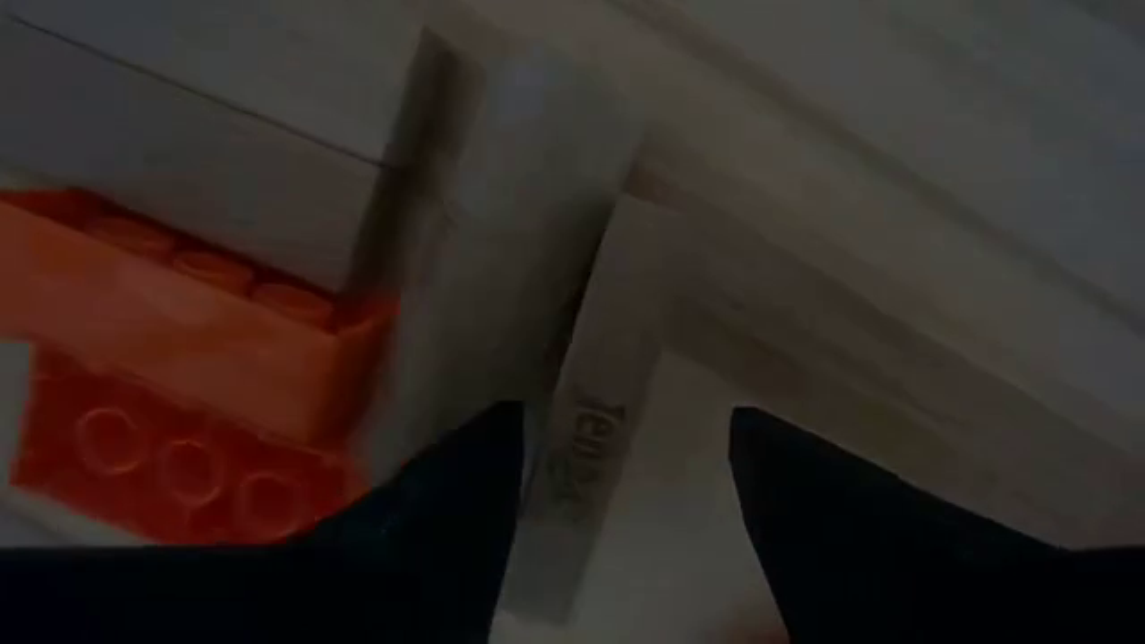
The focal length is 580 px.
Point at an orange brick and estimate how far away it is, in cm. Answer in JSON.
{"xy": [161, 306], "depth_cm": 9.0}
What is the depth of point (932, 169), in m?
0.11
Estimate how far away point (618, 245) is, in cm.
8.8
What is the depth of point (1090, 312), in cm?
10.9
